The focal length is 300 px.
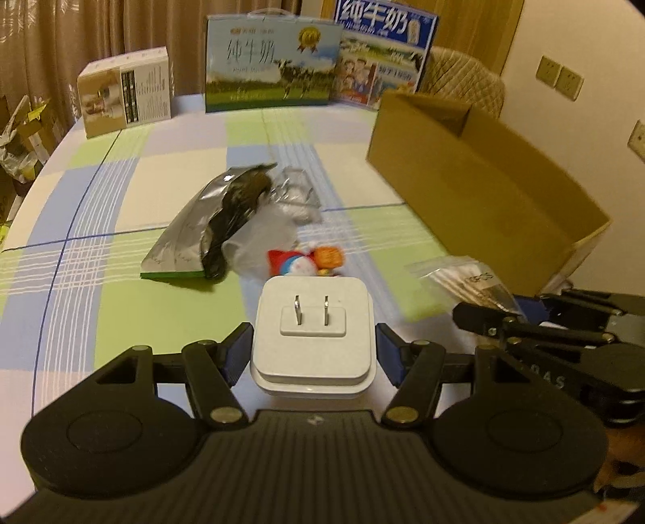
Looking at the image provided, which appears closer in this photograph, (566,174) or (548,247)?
(548,247)

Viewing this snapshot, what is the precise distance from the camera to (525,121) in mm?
740

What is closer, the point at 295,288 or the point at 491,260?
the point at 295,288

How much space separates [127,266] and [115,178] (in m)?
0.18

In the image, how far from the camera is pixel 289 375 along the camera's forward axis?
122mm

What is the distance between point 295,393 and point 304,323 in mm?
33

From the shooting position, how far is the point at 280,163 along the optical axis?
1.416ft

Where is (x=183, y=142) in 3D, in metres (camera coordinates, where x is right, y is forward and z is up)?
(-0.220, 0.441, 0.191)

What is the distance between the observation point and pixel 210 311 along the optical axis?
256mm

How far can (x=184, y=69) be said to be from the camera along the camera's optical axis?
3.744 feet

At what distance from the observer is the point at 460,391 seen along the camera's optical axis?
22.6 centimetres

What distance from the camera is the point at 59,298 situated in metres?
0.23

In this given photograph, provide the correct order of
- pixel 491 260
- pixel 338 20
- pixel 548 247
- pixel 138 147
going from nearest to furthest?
1. pixel 548 247
2. pixel 491 260
3. pixel 138 147
4. pixel 338 20

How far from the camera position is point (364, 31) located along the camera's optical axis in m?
0.52

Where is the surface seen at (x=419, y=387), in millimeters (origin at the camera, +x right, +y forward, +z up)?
(27, 72, -35)

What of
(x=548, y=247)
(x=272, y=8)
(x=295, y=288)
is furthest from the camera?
(x=272, y=8)

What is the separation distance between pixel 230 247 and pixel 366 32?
0.57 m

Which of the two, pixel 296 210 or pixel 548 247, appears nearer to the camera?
pixel 548 247

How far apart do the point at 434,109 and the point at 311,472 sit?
0.52 m

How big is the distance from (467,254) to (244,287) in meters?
0.25

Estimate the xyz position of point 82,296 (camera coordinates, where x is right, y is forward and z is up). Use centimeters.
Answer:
(-23.6, 23.6, -4.0)

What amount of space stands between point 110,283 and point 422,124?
0.40 m

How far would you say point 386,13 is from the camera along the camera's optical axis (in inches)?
18.60
